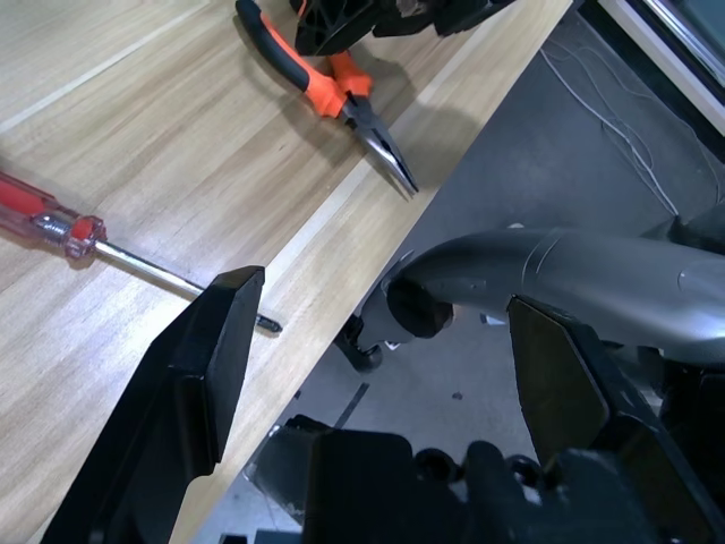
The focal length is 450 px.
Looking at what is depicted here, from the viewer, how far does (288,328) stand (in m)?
0.24

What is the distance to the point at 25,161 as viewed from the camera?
0.753 feet

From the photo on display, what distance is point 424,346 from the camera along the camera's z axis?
3.173 feet

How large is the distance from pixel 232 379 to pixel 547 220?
4.242ft

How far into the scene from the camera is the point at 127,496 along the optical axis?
0.06 m

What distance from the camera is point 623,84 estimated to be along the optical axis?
1.57 meters

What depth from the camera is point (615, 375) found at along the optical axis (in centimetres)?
8.7

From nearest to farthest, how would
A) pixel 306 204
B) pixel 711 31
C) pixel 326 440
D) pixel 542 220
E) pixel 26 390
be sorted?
pixel 326 440 → pixel 26 390 → pixel 306 204 → pixel 542 220 → pixel 711 31

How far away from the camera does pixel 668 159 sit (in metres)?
1.53

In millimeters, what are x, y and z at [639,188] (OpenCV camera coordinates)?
(920, -280, 1431)

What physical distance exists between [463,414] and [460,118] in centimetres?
75.2

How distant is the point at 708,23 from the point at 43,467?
222.7 cm

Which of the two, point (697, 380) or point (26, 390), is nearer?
point (26, 390)

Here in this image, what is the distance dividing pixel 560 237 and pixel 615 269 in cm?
6.3

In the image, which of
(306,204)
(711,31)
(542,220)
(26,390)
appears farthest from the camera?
(711,31)

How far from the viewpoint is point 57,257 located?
0.22 m

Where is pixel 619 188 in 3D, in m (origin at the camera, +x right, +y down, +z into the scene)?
(0.832, -0.274, 1.398)

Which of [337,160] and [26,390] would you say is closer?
[26,390]

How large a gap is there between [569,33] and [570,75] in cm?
19.4

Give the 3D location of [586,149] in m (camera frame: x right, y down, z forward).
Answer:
(0.727, -0.399, 1.399)

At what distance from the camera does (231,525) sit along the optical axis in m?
0.74

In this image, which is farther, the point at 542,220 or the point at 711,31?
the point at 711,31

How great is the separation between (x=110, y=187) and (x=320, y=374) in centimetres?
67.7
